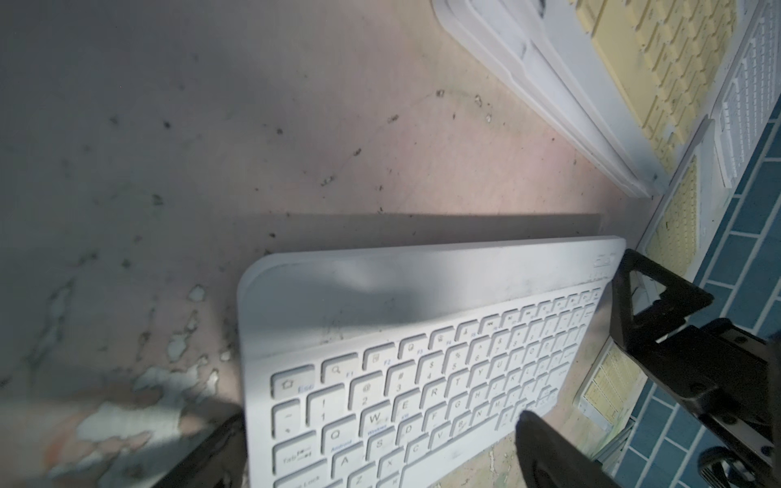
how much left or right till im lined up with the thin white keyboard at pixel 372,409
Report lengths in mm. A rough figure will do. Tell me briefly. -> 4 mm left, more or less.
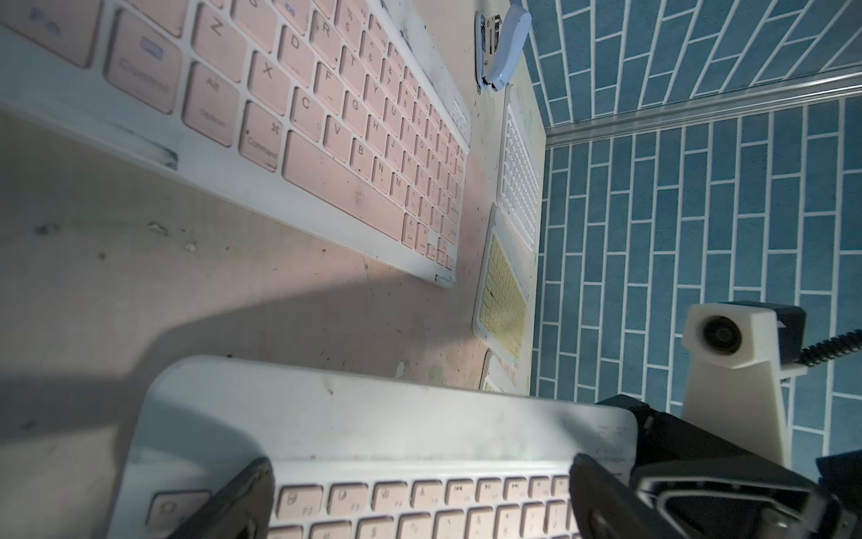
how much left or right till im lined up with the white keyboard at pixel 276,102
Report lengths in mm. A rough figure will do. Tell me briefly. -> 54 mm left, more or less.
